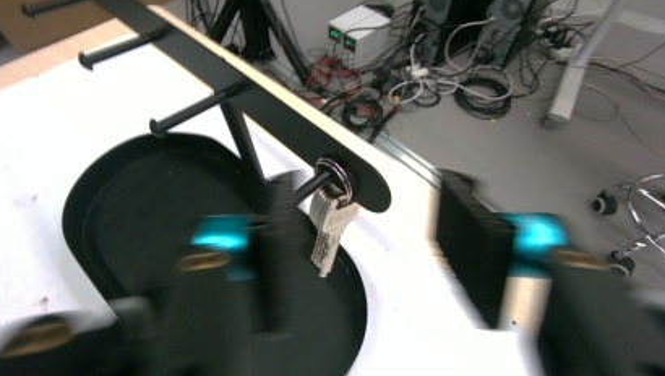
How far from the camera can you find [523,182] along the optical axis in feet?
4.061

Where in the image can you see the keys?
(326,227)

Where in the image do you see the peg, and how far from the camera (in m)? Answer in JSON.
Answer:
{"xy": [307, 187], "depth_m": 0.131}

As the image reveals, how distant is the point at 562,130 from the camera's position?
1.374m

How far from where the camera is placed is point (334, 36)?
145.4 cm

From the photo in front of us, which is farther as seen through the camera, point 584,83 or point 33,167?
point 584,83

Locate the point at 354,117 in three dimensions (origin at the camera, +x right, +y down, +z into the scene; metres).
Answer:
(0.084, -0.272, 1.359)

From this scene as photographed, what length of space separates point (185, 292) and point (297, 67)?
141.1 centimetres

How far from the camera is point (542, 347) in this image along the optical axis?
2.51 inches

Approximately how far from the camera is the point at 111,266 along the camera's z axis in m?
0.302

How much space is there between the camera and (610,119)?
1409mm

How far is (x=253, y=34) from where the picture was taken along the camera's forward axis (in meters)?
1.273

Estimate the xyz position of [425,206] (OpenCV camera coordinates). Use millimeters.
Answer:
(91, 18, 345)

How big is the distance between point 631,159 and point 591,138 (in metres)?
0.149

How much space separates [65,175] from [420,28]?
4.629 feet

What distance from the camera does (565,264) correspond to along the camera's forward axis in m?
0.064

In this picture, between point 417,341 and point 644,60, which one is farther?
point 644,60

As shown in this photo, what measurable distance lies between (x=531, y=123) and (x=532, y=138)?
0.078 metres

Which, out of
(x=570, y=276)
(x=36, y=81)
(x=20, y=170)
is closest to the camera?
(x=570, y=276)
